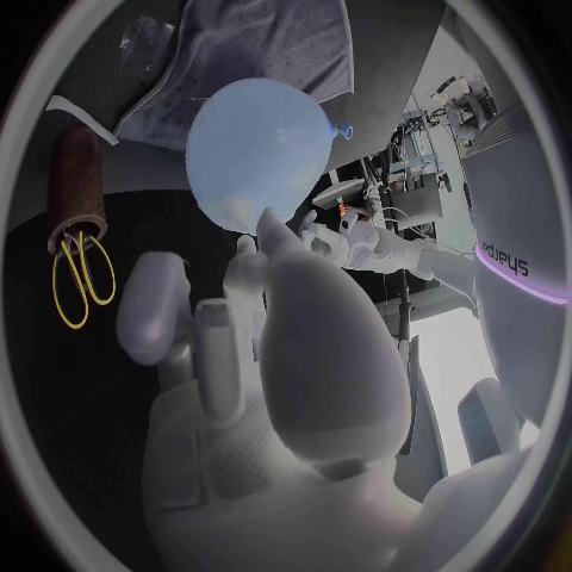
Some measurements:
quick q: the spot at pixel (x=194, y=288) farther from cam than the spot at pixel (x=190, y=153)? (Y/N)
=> Y
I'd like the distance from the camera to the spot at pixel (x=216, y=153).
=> about 5 inches
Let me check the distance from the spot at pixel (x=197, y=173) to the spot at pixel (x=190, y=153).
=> about 1 inch
